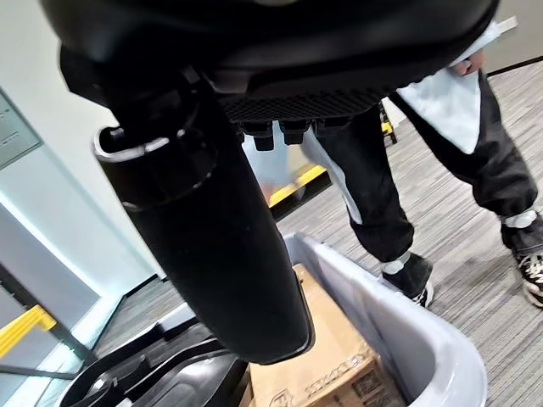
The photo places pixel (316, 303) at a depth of 13.7 in.
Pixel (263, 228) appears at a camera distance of 2.5 in.
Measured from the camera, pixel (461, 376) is 6.0 in away.
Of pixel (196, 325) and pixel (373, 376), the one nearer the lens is pixel (373, 376).
